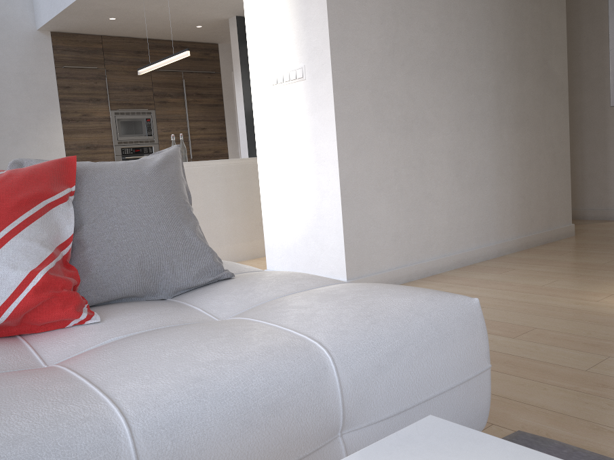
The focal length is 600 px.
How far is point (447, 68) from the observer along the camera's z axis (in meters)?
3.84

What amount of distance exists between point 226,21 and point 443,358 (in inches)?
255

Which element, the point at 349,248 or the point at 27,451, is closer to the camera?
the point at 27,451

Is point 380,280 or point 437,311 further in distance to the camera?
point 380,280

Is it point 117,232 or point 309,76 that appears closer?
point 117,232

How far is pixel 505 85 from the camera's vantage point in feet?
14.0

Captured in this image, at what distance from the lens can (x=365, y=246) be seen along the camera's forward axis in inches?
135

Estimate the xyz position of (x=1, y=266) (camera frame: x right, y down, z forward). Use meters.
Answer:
(-0.67, 0.08, 1.31)

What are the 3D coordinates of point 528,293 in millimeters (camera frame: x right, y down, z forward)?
(1152, 329, 3153)

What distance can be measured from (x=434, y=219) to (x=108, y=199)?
258 centimetres

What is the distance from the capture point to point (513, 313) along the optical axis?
2.79 m

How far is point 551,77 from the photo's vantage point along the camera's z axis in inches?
184

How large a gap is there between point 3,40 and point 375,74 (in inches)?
196

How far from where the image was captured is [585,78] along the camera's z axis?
576 cm

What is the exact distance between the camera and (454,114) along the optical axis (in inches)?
154

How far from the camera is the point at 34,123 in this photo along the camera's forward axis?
677 cm

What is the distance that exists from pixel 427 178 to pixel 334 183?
750mm

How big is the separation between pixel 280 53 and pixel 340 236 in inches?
44.9

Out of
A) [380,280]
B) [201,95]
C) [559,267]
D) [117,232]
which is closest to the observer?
[117,232]

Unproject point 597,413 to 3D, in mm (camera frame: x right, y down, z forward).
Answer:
(814, 516, 1698)

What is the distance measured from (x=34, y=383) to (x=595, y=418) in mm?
1443

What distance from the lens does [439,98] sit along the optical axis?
3803 mm

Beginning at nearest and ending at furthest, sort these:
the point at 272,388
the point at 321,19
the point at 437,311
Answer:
the point at 272,388, the point at 437,311, the point at 321,19
